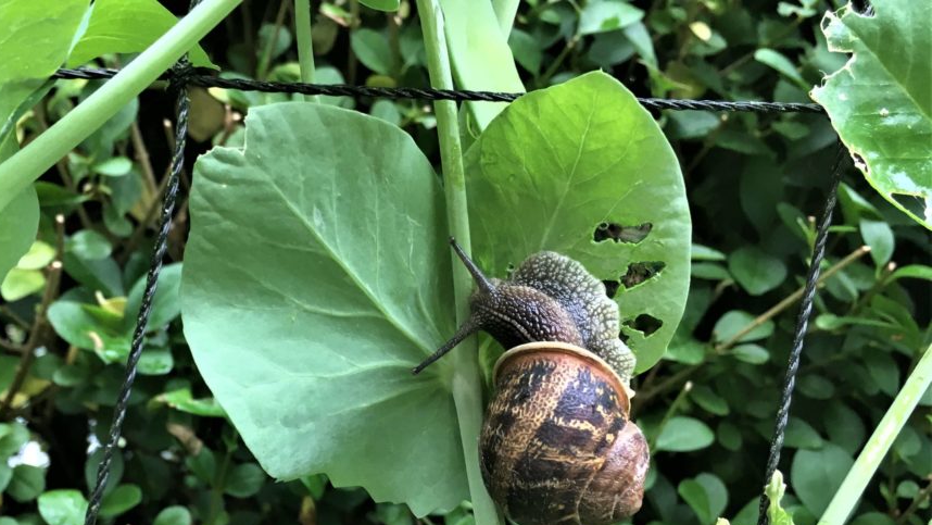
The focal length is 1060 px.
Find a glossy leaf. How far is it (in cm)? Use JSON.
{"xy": [327, 301], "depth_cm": 18.6}
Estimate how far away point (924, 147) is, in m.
0.188
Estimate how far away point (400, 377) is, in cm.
19.2
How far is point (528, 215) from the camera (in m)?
0.188
